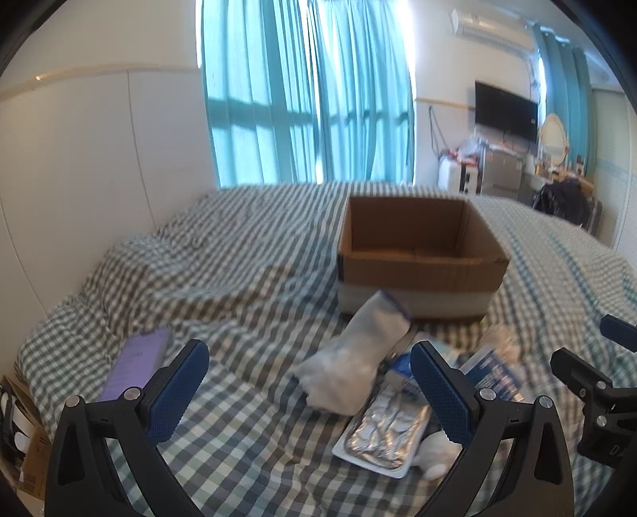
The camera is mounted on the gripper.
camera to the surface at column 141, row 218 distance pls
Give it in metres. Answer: 0.57 meters
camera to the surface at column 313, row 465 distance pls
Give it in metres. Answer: 0.18 meters
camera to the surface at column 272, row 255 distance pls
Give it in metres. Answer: 0.43 meters
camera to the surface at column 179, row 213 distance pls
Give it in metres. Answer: 0.64 meters
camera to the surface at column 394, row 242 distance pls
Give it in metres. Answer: 0.44 meters
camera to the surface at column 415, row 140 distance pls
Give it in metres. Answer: 1.72 meters
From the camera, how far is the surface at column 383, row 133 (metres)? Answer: 1.70 meters
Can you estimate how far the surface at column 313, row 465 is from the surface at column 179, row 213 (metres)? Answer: 0.70 meters
